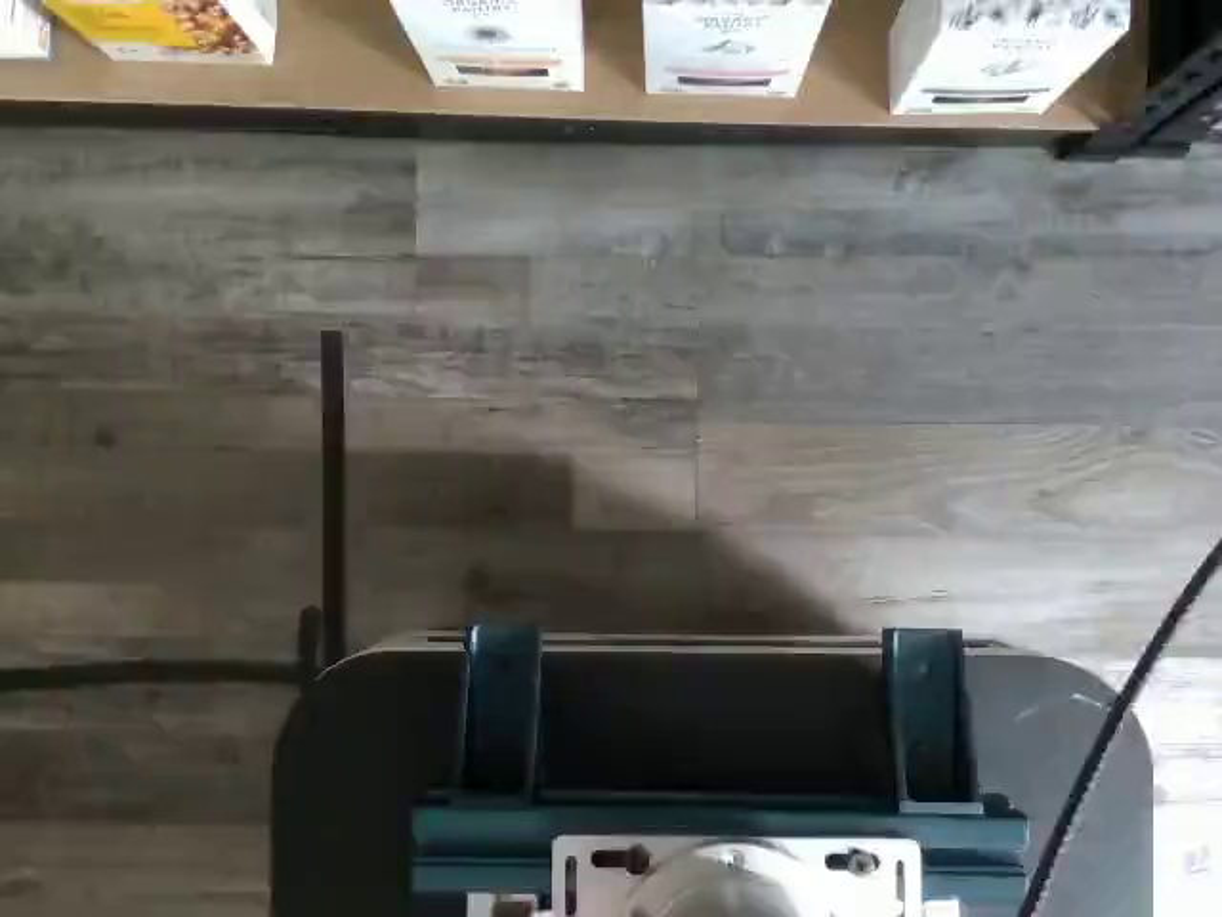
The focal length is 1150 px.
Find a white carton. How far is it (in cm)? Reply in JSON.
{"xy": [472, 42], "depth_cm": 82.7}
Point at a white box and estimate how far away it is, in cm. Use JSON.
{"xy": [965, 56], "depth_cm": 78.3}
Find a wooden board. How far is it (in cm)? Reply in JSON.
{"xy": [346, 58], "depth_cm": 92.7}
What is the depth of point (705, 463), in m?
0.99
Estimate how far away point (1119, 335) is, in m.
0.98
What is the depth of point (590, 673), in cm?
65.9
